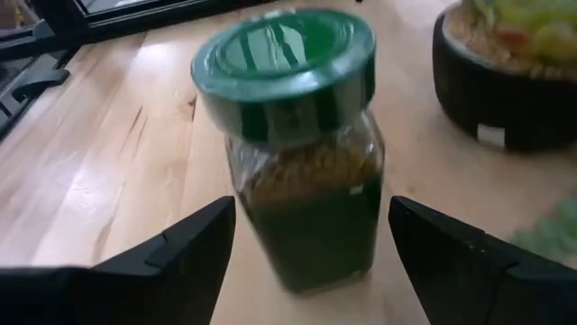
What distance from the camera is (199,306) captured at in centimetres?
7.4

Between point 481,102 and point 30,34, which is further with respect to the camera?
point 30,34

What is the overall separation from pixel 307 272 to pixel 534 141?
13.2 centimetres

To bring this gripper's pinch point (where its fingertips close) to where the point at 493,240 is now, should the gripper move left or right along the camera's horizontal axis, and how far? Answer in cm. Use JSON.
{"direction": "right", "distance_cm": 3.9}

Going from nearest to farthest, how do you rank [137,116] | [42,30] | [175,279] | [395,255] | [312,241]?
1. [175,279]
2. [312,241]
3. [395,255]
4. [137,116]
5. [42,30]

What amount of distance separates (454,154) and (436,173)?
0.019m

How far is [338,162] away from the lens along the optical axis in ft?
0.238

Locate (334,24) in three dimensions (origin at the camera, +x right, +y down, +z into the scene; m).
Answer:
(0.011, -0.032, 0.069)

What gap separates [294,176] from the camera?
7.3cm

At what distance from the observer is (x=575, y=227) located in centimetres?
12.5

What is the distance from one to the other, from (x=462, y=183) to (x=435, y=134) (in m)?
0.039

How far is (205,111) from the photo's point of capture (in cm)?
24.1

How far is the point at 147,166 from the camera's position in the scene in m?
0.206

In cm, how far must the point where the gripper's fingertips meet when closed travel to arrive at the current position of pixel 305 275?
2.6

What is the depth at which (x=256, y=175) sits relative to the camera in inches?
2.94

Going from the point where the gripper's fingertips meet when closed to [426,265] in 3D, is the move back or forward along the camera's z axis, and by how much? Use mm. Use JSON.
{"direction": "back", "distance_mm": 23}

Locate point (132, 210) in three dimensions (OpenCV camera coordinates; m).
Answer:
(-0.096, 0.031, 0.180)

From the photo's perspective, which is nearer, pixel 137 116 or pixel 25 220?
pixel 25 220

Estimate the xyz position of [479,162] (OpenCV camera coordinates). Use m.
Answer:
(0.107, 0.001, 0.162)

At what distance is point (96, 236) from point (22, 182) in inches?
3.99

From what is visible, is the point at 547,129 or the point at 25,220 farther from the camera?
the point at 25,220

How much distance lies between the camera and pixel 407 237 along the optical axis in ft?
0.313

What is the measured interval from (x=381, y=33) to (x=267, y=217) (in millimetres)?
262

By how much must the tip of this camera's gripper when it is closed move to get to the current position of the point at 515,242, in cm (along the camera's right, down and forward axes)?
(8.8, 1.7, 1.5)

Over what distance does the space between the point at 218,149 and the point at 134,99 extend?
12.6 centimetres

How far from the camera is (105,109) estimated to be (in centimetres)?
27.1

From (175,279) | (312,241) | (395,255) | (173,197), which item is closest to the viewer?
(175,279)
